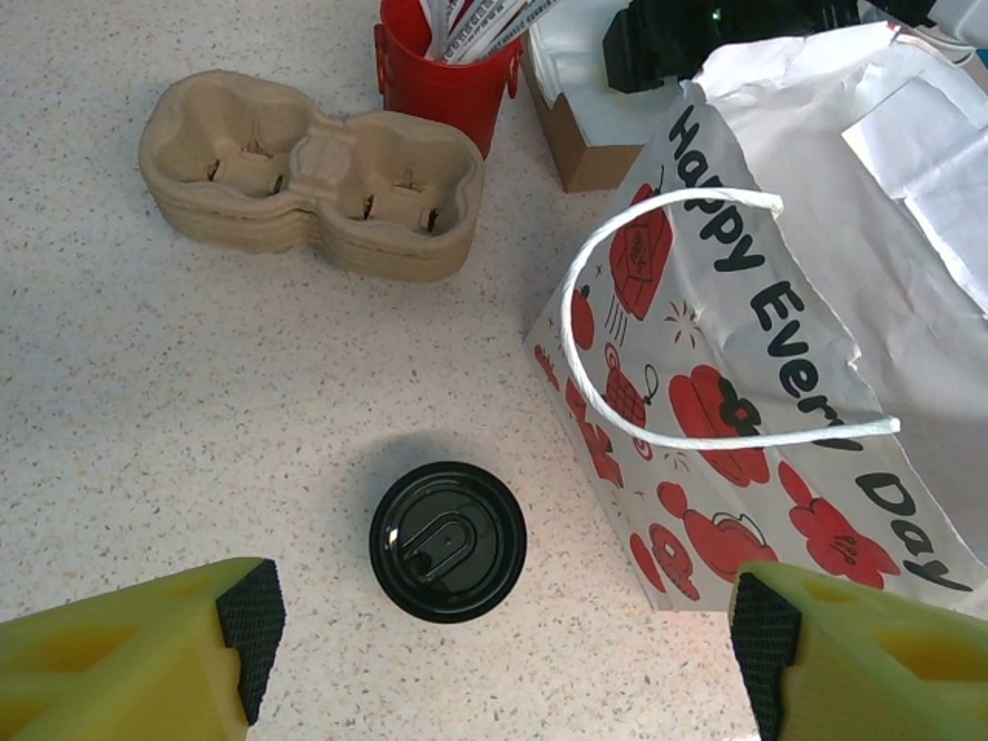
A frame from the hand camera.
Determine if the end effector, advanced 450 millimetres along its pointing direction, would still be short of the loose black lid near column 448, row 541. No.
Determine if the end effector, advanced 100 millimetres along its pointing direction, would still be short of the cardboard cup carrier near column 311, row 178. Yes.
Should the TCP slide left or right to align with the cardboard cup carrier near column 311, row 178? Left.
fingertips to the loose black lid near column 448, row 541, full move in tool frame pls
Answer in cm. 3.2 centimetres to the left, then 17.9 centimetres down, then 20.2 centimetres forward.
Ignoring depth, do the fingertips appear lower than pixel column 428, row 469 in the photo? Yes.
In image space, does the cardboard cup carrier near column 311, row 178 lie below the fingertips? No.
